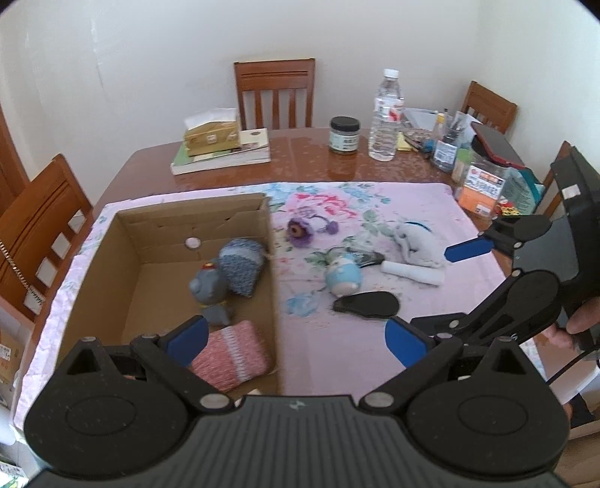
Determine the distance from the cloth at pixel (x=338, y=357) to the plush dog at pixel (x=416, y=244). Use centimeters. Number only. 19.3
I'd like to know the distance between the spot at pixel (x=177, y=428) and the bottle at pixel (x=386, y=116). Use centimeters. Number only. 63.5
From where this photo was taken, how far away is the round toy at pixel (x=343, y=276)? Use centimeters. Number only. 33.5
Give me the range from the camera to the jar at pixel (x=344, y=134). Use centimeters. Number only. 59.8
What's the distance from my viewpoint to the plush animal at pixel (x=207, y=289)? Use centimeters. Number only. 29.5
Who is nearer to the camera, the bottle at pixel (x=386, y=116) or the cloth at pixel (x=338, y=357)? cloth
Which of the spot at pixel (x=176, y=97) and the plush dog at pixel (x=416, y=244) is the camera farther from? spot at pixel (x=176, y=97)
